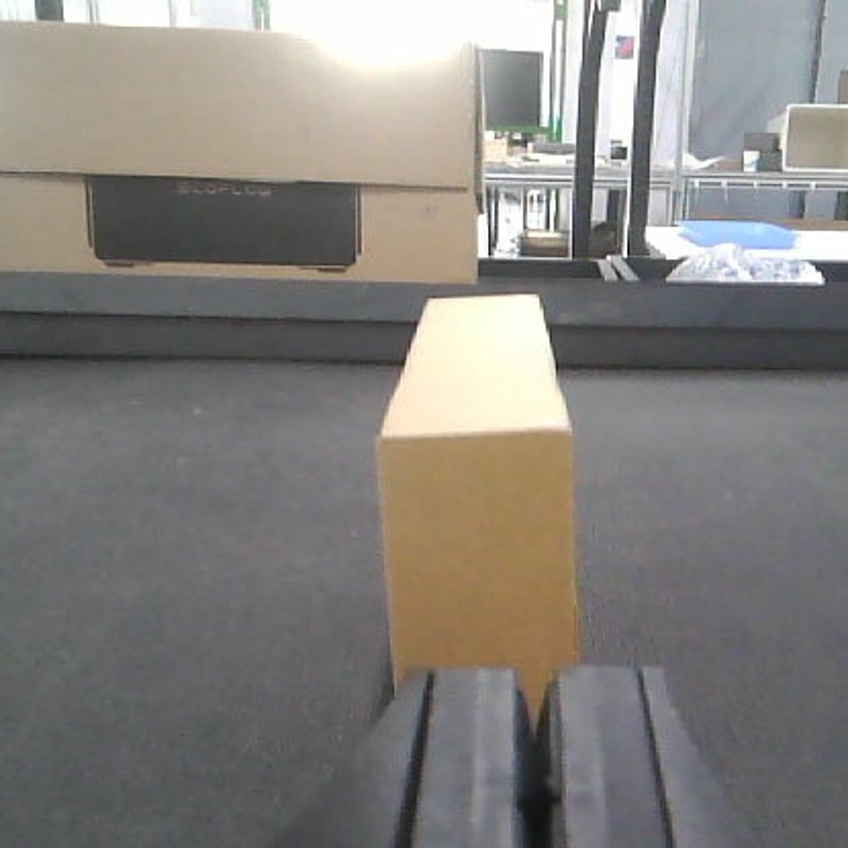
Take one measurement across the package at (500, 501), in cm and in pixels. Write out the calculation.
Actual size ≈ 5.2 cm
Opposite edges: (380, 505), (572, 500)
Apparent size = √((572 − 380)² + (505 − 500)²) = 192 px
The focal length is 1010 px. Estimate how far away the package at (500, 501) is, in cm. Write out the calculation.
Depth = focal length × actual size / apparent size = 1010 × 5.2 / 192 = 27.4 cm
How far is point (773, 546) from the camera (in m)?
0.579
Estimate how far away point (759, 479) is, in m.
0.688
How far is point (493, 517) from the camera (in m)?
0.265
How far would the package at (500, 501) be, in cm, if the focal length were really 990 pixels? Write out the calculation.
Depth = focal length × actual size / apparent size = 990 × 5.2 / 192 = 26.8 cm
